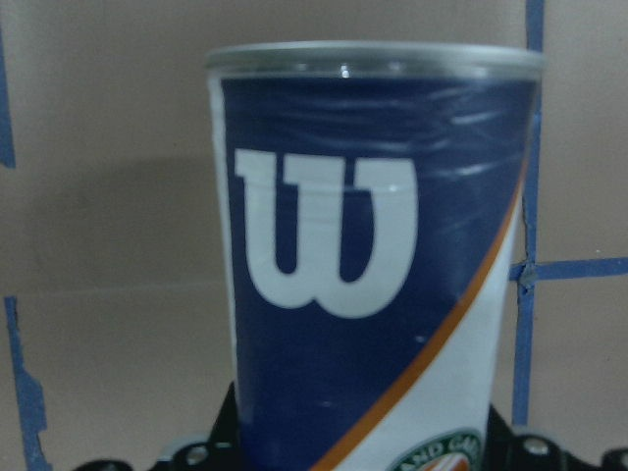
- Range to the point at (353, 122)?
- The depth is 4.1 in.
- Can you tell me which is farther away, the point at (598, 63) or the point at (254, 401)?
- The point at (598, 63) is the more distant one.
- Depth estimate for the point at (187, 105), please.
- The depth is 7.5 in.
